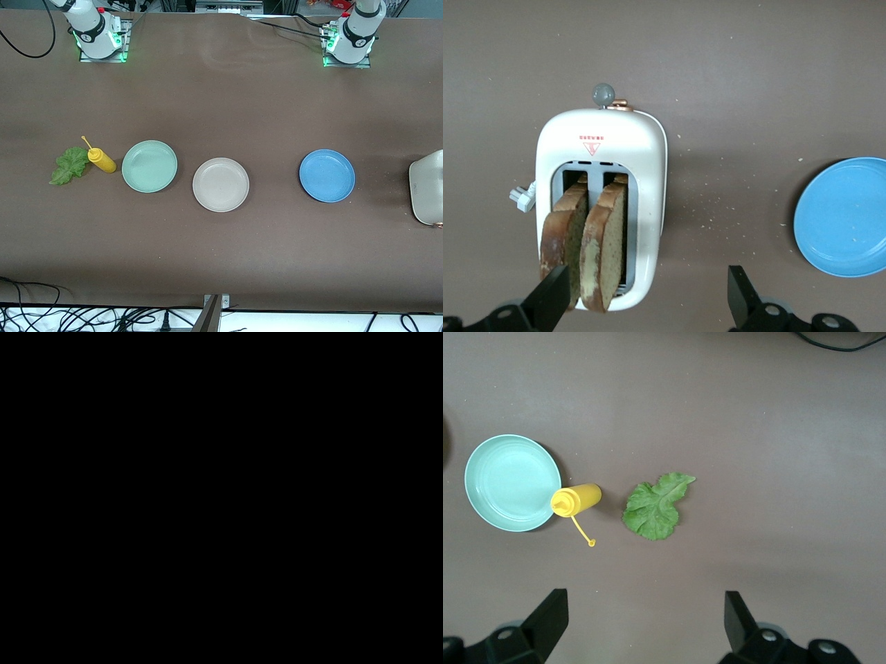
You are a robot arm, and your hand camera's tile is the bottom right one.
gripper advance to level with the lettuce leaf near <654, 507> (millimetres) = 392
